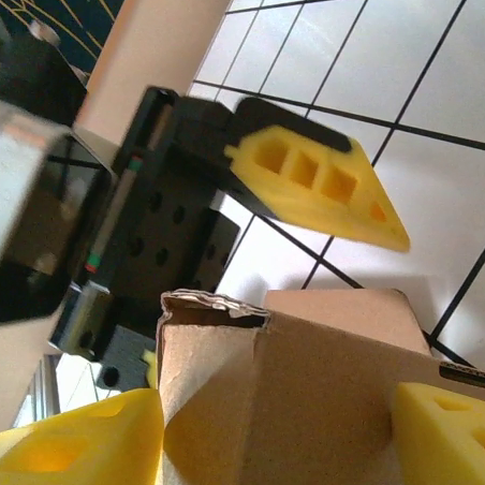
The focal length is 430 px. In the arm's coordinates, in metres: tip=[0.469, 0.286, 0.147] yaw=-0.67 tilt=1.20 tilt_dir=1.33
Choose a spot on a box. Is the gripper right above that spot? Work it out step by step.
Box: at (278, 398)
Going straight down, the gripper lands at: (276, 408)
Gap right in the picture: about 0.010 m
Gap up in the picture: about -0.001 m
Picture right, in the arm's axes = (cos(yaw), sin(yaw)) = (cos(-0.67), sin(-0.67)) = (0.784, -0.621)
Picture up, in the arm's axes = (-sin(yaw), cos(yaw)) = (0.621, 0.784)
Move = gap right * picture right + gap up * picture up = 0.010 * (0.784, -0.621) + (-0.001) * (0.621, 0.784) = (0.007, -0.007) m
New position = tip + move = (0.469, 0.286) + (0.007, -0.007) = (0.476, 0.279) m
Length of the move = sqrt(0.007^2 + (-0.007)^2) = 0.010 m
Lined up (within 0.02 m)? 0.010 < 0.02, so yes
